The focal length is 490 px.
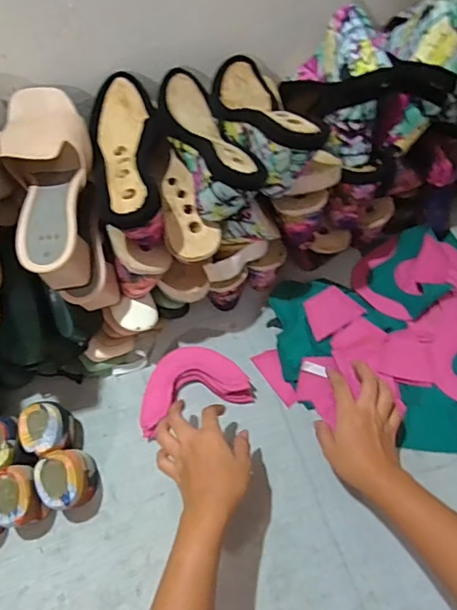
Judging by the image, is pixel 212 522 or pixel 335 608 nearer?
pixel 212 522

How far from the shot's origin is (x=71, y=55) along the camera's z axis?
54.7 centimetres

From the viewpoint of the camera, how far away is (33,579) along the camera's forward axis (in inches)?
20.53

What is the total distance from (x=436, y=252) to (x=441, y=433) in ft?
0.824

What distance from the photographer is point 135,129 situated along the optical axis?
22.60 inches

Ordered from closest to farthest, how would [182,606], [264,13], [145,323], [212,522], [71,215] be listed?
[182,606] < [212,522] < [71,215] < [145,323] < [264,13]

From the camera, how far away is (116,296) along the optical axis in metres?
0.566

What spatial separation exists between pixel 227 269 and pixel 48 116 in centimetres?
25.8

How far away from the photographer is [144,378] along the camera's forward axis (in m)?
0.634

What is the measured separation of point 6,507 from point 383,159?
1.921 feet

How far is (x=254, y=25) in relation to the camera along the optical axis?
643mm

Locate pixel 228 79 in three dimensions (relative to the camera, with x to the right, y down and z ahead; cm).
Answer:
(0.0, -27.7, 60.6)

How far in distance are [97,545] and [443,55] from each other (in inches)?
25.23

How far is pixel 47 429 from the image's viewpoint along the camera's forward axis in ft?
1.777

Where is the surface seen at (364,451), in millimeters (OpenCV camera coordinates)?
(139, 149, 488)

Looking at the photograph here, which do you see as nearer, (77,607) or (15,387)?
(77,607)

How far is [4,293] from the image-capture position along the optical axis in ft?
1.699

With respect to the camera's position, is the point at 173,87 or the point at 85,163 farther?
the point at 173,87

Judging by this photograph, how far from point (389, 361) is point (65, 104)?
488mm

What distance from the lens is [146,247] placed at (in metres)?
0.543

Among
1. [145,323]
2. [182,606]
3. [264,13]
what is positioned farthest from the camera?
[264,13]

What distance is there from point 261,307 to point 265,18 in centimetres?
37.4

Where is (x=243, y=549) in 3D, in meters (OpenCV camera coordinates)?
(0.016, 0.267, 0.523)
